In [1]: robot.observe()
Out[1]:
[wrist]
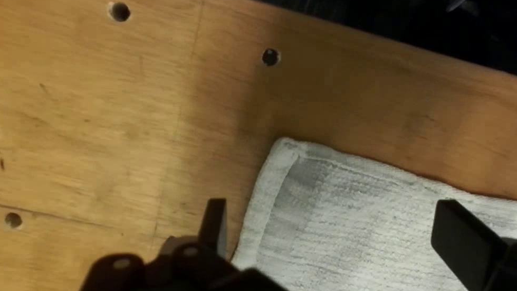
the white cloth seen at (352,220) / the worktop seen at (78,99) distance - 6.7 inches.
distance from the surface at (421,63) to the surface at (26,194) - 9.2 inches.
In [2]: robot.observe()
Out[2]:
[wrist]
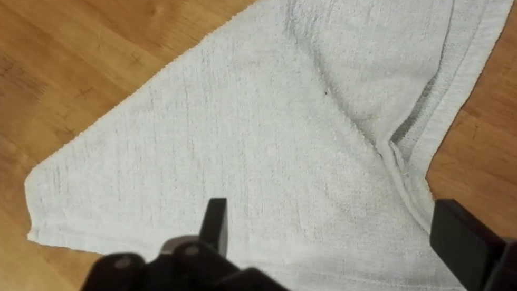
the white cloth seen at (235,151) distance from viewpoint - 12.5 inches.
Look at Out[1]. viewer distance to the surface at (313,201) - 8.9 inches.
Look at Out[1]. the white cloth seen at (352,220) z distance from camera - 9.2 inches.
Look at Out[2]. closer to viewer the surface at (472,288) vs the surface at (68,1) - The surface at (472,288).
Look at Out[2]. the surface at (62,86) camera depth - 14.8 inches.
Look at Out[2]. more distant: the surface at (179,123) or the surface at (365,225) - The surface at (179,123).
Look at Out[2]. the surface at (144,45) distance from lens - 13.7 inches.
